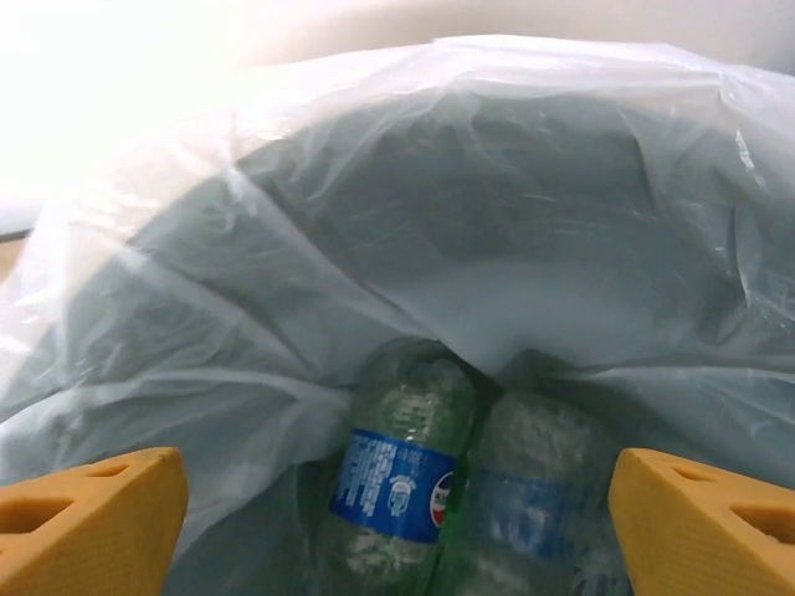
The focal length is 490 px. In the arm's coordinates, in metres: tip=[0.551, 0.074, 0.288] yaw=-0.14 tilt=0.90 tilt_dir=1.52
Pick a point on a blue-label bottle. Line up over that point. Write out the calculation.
Blue-label bottle: at (395, 486)
Going straight down, the gripper lands at: (438, 499)
Offset right in the image ≈ -0.020 m
Offset up in the image ≈ 0.006 m
Image right, in the arm's axes = (cos(yaw), sin(yaw)) = (cos(-0.14), sin(-0.14)) = (0.990, -0.140)
Image up, in the arm's axes = (-sin(yaw), cos(yaw)) = (0.140, 0.990)
Move = offset right × image right + offset up × image up = -0.020 × (0.990, -0.140) + 0.006 × (0.140, 0.990) = (-0.019, 0.009) m
New position = tip + move = (0.551, 0.074) + (-0.019, 0.009) = (0.532, 0.083) m
Distance to move = √((-0.019)² + 0.009²) = 0.021 m
Lined up before the move (within 0.02 m)? 0.021 ≥ 0.02, so no
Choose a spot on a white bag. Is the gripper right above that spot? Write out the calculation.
White bag: at (522, 186)
Going straight down, the gripper lands at: (438, 499)
Offset right in the image ≈ 0.034 m
Offset up in the image ≈ 0.083 m
Image right, in the arm's axes = (cos(yaw), sin(yaw)) = (cos(-0.14), sin(-0.14)) = (0.990, -0.140)
Image up, in the arm's axes = (-sin(yaw), cos(yaw)) = (0.140, 0.990)
Move = offset right × image right + offset up × image up = 0.034 × (0.990, -0.140) + 0.083 × (0.140, 0.990) = (0.045, 0.077) m
New position = tip + move = (0.551, 0.074) + (0.045, 0.077) = (0.596, 0.151) m
Distance to move = √(0.045² + 0.077²) = 0.089 m
Lined up (within 0.02 m)? 0.089 ≥ 0.02, so no
